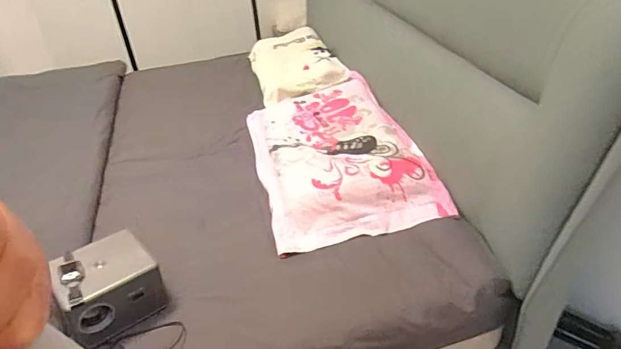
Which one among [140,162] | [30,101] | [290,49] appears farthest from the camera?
[290,49]

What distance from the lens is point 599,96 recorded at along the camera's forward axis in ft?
4.640

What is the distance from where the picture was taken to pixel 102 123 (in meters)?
1.817

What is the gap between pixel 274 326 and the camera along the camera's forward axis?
964 mm

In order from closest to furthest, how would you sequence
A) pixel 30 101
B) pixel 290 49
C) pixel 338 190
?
pixel 338 190, pixel 30 101, pixel 290 49

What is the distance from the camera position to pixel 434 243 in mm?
1083

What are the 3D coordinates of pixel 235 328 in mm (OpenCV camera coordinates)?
(-160, 330, 957)

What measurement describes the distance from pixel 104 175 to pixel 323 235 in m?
0.920

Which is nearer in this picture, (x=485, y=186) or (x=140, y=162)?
(x=140, y=162)

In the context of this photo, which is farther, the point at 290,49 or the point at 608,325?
the point at 290,49

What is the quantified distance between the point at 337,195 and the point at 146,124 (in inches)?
36.95

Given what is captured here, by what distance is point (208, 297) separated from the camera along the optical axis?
1018 millimetres

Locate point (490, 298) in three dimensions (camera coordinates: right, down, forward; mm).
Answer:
(387, 266, 963)

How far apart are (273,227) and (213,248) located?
0.535 feet

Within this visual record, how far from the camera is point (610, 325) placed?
3.638ft

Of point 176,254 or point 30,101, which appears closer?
point 176,254

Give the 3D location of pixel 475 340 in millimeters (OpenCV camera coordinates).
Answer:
(389, 393, 1058)

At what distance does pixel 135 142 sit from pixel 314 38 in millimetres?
925

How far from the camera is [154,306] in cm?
96.9

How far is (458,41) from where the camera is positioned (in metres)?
2.074

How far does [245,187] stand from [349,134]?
0.369 meters

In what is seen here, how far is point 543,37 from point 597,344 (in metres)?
1.130

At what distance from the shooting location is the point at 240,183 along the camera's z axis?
146.4 centimetres
